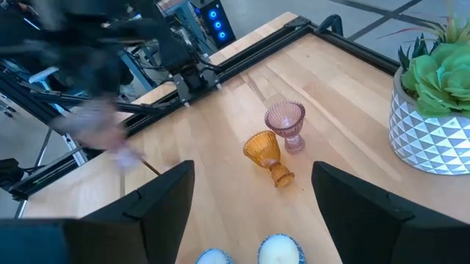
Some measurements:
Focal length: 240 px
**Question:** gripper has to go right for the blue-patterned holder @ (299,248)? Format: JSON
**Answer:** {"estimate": true}

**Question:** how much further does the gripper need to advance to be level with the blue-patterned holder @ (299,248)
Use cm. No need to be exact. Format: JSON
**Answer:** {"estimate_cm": 15}

